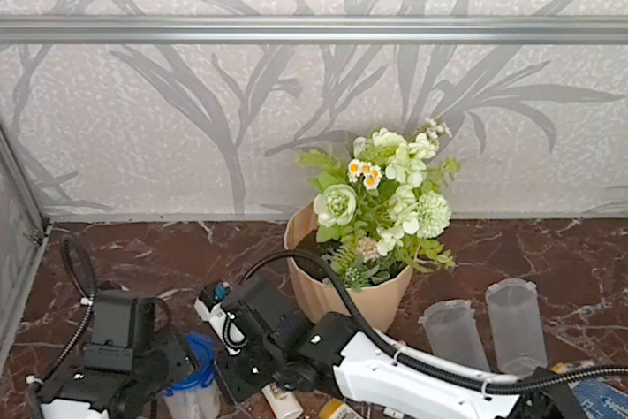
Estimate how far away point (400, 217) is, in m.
0.834
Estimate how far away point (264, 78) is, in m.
1.046
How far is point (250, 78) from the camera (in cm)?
104.8
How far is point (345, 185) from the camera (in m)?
0.866
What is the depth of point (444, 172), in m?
0.883
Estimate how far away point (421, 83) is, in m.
1.061
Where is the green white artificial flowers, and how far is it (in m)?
(379, 213), 0.860 m
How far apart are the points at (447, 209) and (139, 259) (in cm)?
58.8
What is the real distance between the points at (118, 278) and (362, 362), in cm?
65.1
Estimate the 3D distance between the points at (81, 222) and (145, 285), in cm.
20.7
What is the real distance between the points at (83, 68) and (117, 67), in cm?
5.4
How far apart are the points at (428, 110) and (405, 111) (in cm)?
3.9
